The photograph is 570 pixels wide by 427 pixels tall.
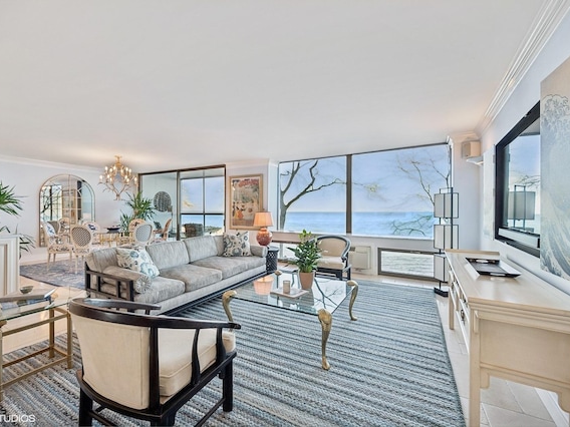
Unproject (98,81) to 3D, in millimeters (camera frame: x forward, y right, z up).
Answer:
(2423, -1721, 1217)

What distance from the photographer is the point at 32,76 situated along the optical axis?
7.55 ft

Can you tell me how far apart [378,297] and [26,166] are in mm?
7958

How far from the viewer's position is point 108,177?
18.8 feet

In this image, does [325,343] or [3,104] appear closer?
[325,343]

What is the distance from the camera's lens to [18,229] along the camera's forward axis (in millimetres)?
5901

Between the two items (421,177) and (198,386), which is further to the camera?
(421,177)

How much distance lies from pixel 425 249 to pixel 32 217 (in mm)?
8517

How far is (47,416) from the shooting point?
1.55m

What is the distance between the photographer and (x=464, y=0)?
5.13 feet

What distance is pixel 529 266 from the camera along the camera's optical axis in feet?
6.92

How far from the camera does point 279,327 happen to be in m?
2.84

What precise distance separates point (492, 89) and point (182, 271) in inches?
152

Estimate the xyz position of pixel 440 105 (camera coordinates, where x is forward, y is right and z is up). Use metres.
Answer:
(3.12, 1.74, 1.21)

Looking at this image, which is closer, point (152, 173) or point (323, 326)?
point (323, 326)

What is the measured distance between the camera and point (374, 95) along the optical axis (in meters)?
2.83

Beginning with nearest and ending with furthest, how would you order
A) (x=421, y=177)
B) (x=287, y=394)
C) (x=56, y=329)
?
(x=287, y=394), (x=56, y=329), (x=421, y=177)

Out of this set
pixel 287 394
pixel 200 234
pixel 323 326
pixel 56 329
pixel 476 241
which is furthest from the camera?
pixel 200 234

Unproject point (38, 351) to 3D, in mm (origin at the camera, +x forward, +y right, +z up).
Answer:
(2167, -2057, -1151)

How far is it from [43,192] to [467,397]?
28.1 ft

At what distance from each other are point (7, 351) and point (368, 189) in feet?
18.2

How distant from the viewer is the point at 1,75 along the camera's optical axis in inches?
89.3

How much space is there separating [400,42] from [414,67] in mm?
429
